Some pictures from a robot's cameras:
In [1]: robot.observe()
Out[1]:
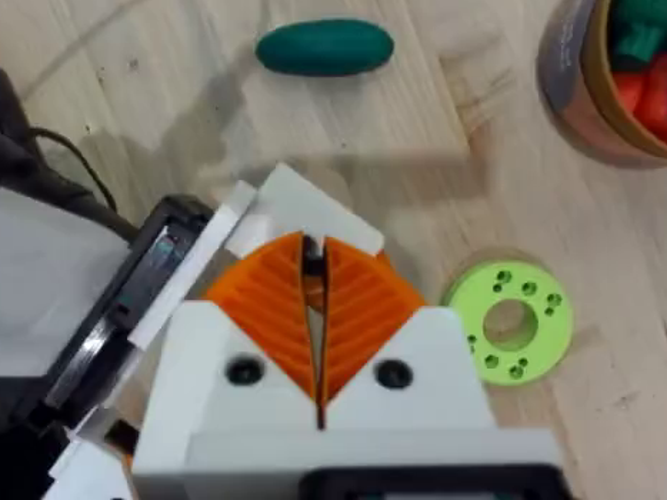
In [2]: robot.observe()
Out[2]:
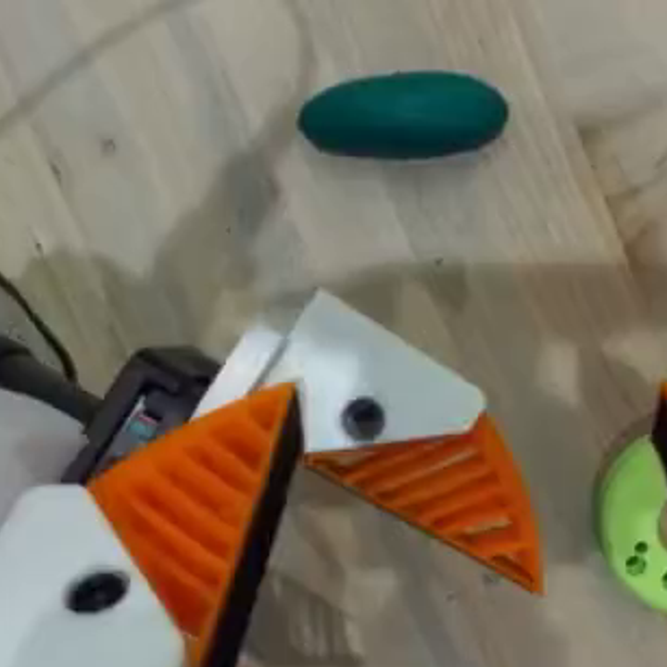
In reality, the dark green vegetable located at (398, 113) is 3.5 centimeters wide.
